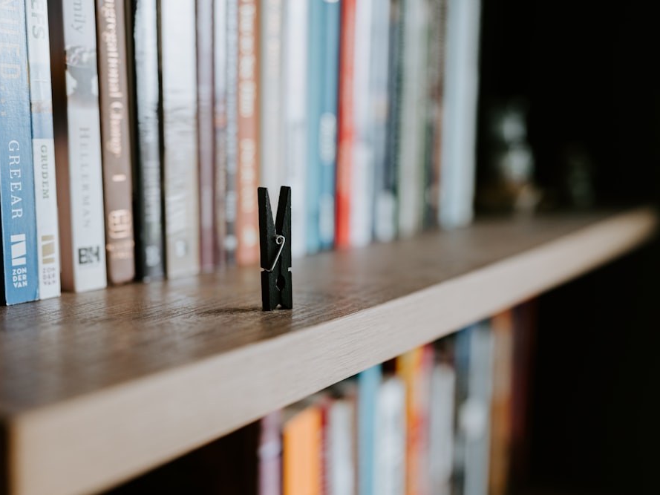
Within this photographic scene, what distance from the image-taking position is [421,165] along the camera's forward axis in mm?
791

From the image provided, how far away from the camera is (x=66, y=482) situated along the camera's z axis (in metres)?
0.25

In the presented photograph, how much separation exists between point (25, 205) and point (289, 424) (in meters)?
0.26

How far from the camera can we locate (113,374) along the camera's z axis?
0.29m

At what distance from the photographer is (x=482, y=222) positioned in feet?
3.02

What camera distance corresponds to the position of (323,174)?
655 millimetres

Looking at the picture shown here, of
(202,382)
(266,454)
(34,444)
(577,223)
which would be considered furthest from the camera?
(577,223)

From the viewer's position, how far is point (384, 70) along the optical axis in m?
0.71

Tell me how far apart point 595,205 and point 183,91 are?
2.45ft

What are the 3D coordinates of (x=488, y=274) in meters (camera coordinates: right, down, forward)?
(0.13, 0.02, 0.56)

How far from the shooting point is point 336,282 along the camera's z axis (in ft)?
1.66

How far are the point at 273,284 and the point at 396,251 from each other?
10.7 inches

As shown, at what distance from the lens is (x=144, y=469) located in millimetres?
275

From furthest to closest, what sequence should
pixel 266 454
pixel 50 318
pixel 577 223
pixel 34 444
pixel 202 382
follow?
pixel 577 223
pixel 266 454
pixel 50 318
pixel 202 382
pixel 34 444

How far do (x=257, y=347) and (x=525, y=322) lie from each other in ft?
2.61

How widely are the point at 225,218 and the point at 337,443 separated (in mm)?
224

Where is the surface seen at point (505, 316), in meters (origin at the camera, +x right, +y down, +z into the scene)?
(0.25, 0.10, 0.98)

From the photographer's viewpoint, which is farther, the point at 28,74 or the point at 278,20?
the point at 278,20

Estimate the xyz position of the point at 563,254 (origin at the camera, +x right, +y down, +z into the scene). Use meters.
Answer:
(0.24, 0.01, 0.71)

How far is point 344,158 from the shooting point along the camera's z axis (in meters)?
0.68

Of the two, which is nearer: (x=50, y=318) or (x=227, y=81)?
(x=50, y=318)

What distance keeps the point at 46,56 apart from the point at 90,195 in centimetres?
9
